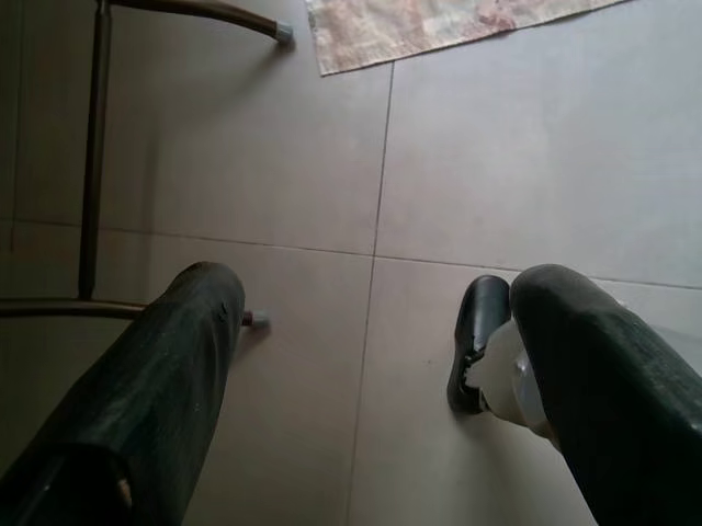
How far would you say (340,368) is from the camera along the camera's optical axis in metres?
0.66

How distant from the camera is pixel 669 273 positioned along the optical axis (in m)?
0.60

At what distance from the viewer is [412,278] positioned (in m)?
0.64

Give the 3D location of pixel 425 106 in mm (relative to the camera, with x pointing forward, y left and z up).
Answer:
(625, -98, 220)

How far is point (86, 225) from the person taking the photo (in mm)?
559

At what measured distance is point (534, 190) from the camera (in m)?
0.61

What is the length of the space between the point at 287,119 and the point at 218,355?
2.015 feet

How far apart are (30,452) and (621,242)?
682 mm

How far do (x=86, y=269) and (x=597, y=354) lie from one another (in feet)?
2.07

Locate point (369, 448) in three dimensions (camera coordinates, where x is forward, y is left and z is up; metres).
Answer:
(0.652, -0.020, -0.270)

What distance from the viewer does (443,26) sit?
61.7 centimetres

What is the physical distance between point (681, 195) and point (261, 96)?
597 millimetres

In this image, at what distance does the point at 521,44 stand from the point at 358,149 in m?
0.26

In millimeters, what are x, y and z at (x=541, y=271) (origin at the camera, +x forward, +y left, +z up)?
(97, -40, -2)

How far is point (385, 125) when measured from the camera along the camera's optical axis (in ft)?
2.08

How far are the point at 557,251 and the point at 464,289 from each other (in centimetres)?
13.7

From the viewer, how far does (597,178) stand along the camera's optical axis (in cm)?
60.4

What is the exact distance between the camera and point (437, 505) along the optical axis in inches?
25.14
